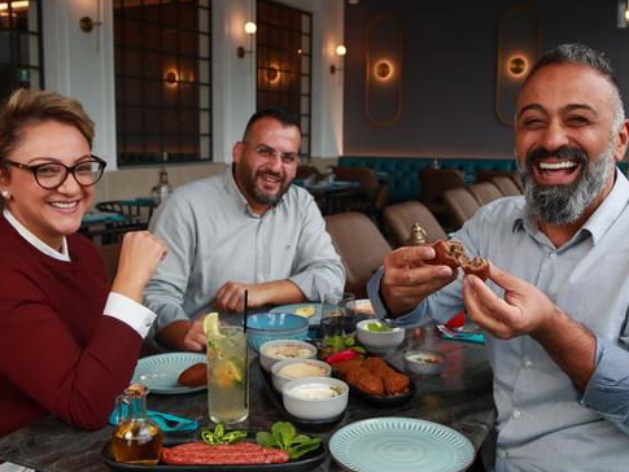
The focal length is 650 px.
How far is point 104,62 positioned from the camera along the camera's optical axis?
20.9 feet

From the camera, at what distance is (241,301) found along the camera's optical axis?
1896mm

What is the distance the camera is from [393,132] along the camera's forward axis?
10224 mm

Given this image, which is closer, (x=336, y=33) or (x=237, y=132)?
(x=237, y=132)

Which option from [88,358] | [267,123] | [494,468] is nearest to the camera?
[88,358]

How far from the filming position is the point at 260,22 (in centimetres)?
885

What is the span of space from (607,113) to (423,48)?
8924mm

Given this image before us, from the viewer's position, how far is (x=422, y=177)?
737 cm

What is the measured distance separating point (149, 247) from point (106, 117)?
548 centimetres

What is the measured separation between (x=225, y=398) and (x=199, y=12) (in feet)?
24.1

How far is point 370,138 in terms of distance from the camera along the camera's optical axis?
10392mm

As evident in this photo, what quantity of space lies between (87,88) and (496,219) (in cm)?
550

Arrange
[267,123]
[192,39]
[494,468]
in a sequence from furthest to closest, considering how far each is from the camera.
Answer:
[192,39] → [267,123] → [494,468]

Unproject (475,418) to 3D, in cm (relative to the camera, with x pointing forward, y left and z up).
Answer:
(124, -31, -35)

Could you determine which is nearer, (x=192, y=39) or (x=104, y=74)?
(x=104, y=74)

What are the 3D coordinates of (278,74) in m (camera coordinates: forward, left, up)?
(9.30, 0.52, 2.30)

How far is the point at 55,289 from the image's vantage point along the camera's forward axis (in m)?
1.38

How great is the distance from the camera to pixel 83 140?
1.45 meters

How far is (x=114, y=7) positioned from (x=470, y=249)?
6.70 m

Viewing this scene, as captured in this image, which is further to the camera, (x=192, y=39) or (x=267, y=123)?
(x=192, y=39)

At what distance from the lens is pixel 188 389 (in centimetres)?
133

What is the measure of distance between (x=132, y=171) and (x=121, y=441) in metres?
6.03

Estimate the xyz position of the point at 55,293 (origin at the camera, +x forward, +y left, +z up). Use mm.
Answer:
(1381, 544, -121)
